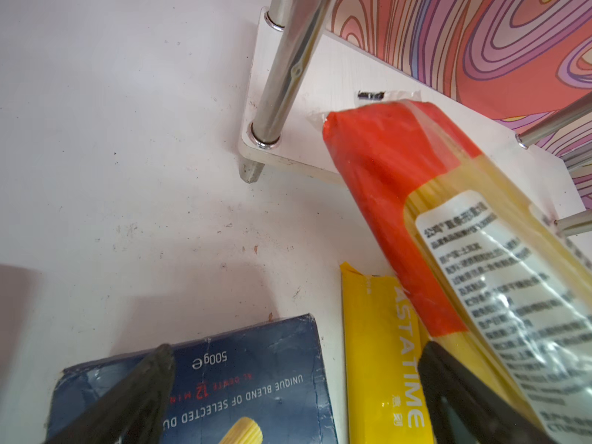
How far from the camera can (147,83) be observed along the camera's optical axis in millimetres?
269

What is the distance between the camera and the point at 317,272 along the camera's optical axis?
0.885 feet

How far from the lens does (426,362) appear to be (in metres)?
0.09

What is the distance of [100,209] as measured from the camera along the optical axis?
0.21m

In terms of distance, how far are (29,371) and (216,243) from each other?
0.470 feet

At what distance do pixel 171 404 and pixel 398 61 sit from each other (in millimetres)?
630

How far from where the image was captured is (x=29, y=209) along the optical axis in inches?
7.57

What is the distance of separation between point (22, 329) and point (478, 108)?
32.65 inches

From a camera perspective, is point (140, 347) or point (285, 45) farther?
point (140, 347)

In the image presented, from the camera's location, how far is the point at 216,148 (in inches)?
10.77

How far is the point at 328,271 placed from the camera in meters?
0.28

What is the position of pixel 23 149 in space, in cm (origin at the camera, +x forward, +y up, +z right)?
(20.4, 5.6, -22.6)

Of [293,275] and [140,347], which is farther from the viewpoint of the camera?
[293,275]

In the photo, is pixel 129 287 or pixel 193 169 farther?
pixel 193 169

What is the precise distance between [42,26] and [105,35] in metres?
0.05

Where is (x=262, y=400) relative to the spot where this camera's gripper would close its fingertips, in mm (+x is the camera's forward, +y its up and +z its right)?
(52, -48, -19)

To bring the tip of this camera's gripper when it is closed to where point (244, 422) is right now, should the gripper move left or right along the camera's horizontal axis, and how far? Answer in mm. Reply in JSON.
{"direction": "left", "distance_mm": 28}

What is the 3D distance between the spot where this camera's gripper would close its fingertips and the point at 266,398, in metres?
0.07

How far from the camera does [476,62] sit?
51.4 centimetres

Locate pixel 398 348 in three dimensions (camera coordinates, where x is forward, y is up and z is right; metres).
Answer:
(0.243, -0.115, 0.100)

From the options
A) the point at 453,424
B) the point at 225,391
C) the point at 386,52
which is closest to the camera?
the point at 453,424

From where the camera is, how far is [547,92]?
0.56 meters

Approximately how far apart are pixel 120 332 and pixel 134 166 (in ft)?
0.45

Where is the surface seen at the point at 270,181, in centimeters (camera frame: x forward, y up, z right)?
(28.7, 4.4, -3.0)

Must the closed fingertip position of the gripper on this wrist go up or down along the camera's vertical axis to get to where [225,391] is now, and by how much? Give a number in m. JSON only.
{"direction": "down", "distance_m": 0.040}

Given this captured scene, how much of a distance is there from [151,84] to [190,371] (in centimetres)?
27.4

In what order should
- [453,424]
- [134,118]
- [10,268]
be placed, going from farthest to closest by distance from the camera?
[134,118] → [10,268] → [453,424]
